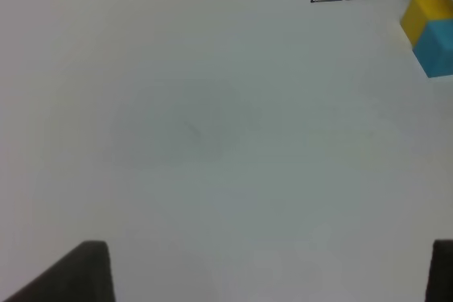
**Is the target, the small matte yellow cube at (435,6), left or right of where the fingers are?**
right

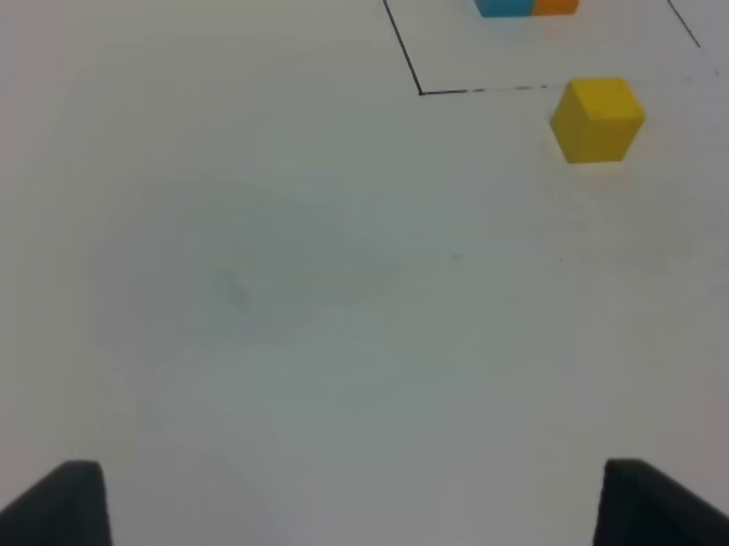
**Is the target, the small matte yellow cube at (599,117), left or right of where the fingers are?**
right

